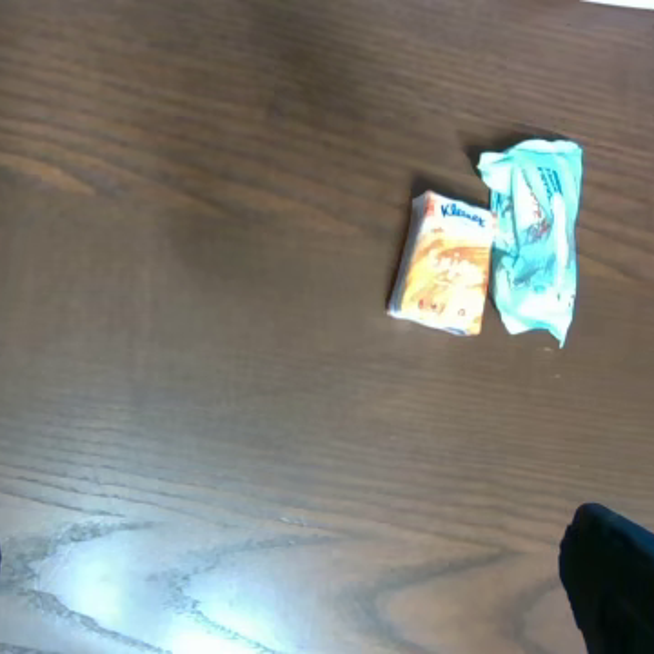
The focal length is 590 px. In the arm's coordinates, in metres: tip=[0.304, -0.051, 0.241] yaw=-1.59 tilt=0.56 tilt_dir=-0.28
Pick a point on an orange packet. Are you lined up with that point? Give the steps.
Orange packet: pixel (442, 280)
Spot straight below the gripper: (207, 421)
Error right in the image ~ 0.128 m
Error up in the image ~ 0.080 m
Image right, in the arm's axes = (cos(yaw), sin(yaw)) = (cos(-1.59), sin(-1.59)) = (-0.019, -1.000)
Image up, in the arm's axes = (-sin(yaw), cos(yaw)) = (1.000, -0.019)
Move = error right * image right + error up * image up = 0.128 * (-0.019, -1.000) + 0.080 * (1.000, -0.019) = (0.078, -0.130) m
Target = tip + move = (0.304, -0.051) + (0.078, -0.130) = (0.382, -0.181) m
Distance to move = sqrt(0.078**2 + (-0.130)**2) = 0.152 m
Lined up (within 0.02 m)? 0.152 >= 0.02, so no
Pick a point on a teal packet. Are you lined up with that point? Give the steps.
Teal packet: pixel (531, 173)
Spot straight below the gripper: (207, 421)
Error right in the image ~ 0.180 m
Error up in the image ~ 0.143 m
Image right, in the arm's axes = (cos(yaw), sin(yaw)) = (cos(-1.59), sin(-1.59)) = (-0.019, -1.000)
Image up, in the arm's axes = (-sin(yaw), cos(yaw)) = (1.000, -0.019)
Move = error right * image right + error up * image up = 0.180 * (-0.019, -1.000) + 0.143 * (1.000, -0.019) = (0.140, -0.183) m
Target = tip + move = (0.304, -0.051) + (0.140, -0.183) = (0.444, -0.234) m
Distance to move = sqrt(0.140**2 + (-0.183)**2) = 0.230 m
Lined up (within 0.02 m)? 0.230 >= 0.02, so no
